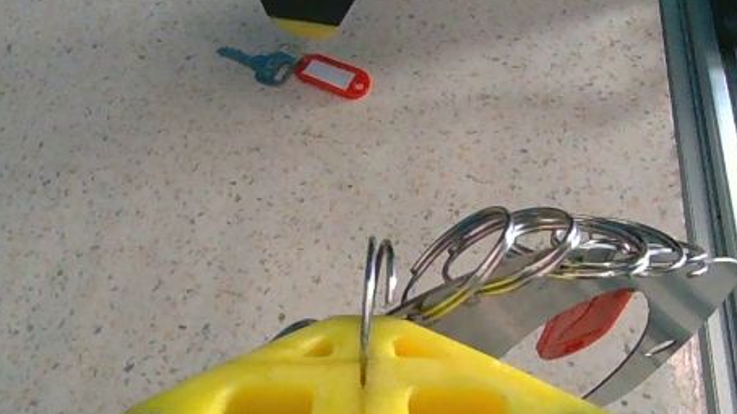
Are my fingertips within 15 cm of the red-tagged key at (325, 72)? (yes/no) no
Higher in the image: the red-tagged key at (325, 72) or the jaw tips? the red-tagged key at (325, 72)
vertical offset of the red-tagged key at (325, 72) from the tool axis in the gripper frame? 7.6 cm down
